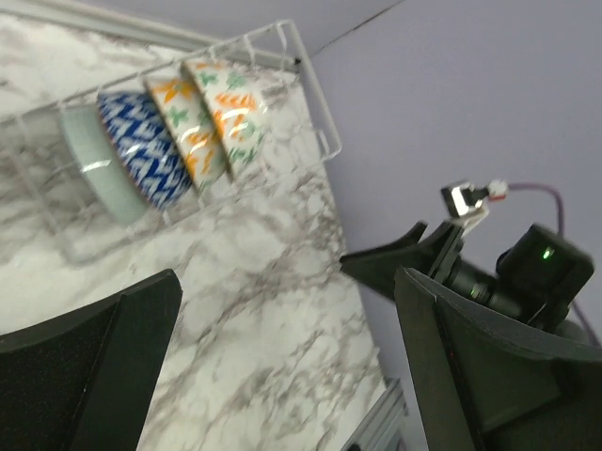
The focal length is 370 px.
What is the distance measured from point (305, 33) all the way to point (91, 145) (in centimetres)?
53.4

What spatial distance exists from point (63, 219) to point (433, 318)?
1.295ft

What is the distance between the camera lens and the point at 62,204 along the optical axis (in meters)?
0.379

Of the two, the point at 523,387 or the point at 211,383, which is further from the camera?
the point at 211,383

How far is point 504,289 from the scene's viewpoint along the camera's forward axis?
40.0cm

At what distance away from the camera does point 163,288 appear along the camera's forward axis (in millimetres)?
131

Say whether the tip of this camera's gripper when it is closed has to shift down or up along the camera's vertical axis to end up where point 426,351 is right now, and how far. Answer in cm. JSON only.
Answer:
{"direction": "down", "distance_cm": 1.9}

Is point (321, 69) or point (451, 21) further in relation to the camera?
point (321, 69)

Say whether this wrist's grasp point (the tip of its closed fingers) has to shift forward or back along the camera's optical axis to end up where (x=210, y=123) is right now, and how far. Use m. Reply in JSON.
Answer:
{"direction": "forward", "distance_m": 0.162}

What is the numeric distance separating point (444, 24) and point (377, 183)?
0.307 meters

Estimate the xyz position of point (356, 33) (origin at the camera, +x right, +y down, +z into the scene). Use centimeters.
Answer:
(10.3, -39.4, 73.1)

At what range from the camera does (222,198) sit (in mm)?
547

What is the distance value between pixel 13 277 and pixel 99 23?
12.55 inches

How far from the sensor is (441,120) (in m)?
0.670

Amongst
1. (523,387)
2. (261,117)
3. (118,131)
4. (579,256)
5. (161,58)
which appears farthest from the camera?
(161,58)

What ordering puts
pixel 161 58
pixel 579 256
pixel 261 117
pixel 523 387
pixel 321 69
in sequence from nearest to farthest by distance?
pixel 523 387 → pixel 261 117 → pixel 579 256 → pixel 161 58 → pixel 321 69

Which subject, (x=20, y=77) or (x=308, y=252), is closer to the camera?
(x=20, y=77)

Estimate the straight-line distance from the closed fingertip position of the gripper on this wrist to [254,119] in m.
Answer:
0.214

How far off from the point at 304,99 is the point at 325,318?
1.473 feet

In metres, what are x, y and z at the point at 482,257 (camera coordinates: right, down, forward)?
(0.332, 0.051, 0.686)

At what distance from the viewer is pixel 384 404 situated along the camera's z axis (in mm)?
786

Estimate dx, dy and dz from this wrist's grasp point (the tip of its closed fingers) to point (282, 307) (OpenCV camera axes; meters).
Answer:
(-0.029, 0.108, 0.456)

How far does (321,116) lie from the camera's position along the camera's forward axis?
801 millimetres

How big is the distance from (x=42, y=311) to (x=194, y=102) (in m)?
0.246

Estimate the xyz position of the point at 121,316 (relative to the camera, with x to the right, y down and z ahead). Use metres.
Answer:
(-0.051, 0.024, 0.102)

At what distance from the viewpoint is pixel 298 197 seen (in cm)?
69.2

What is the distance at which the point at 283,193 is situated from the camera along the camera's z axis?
2.171 ft
